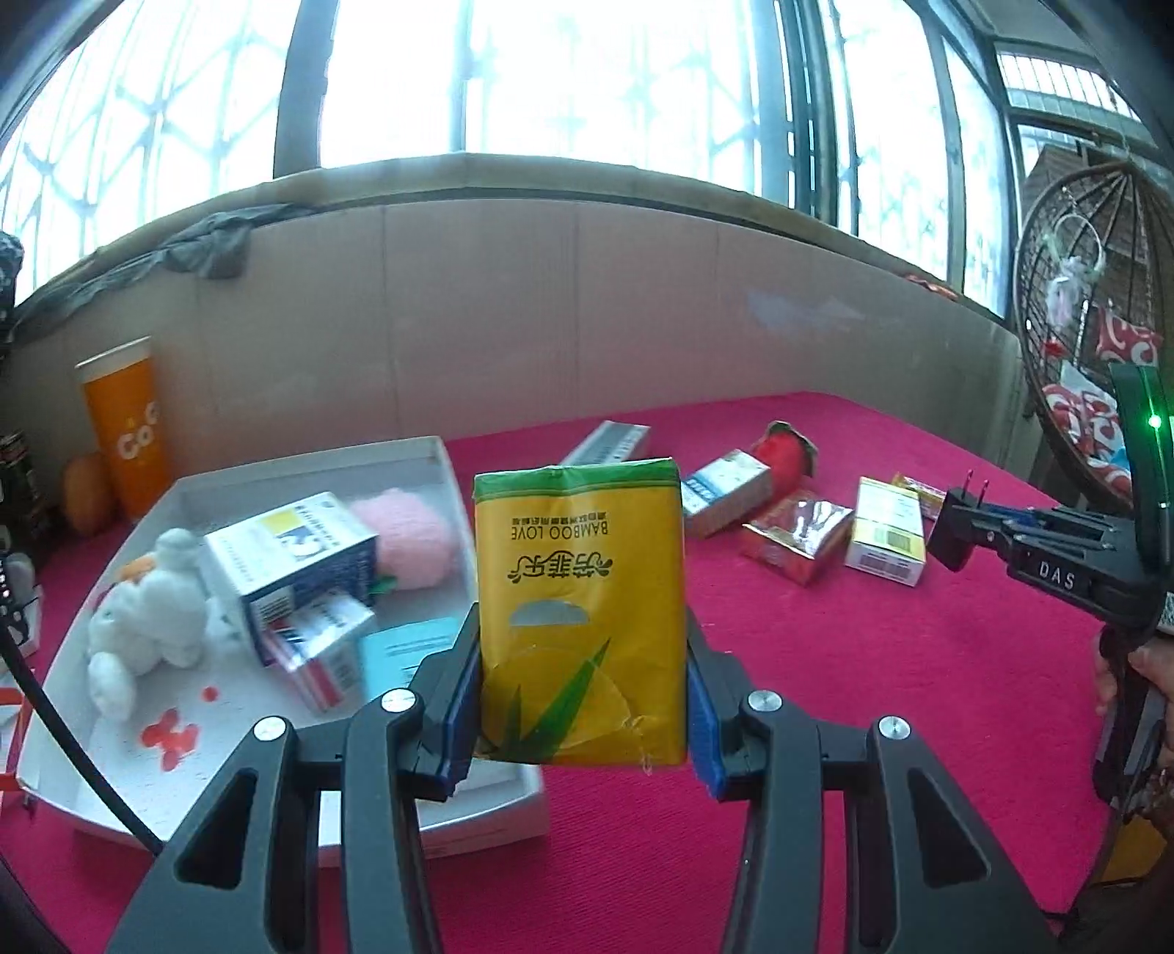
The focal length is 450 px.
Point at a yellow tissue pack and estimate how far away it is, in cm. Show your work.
Position in the image: (580, 551)
Edges: (480, 616), (684, 612)
Span in pixels = √((684 - 480)² + (616 - 612)²) = 204 px
Real span ≈ 4.6 cm
Depth = focal length · real span / span in pixels = 450 · 4.6 / 204 = 10.1 cm
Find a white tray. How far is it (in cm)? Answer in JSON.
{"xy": [499, 806], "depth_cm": 10.3}
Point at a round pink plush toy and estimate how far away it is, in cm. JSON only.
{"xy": [417, 541], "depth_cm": 22.5}
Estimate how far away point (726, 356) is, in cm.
56.2
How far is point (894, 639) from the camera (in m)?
0.201
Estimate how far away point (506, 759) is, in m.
0.093
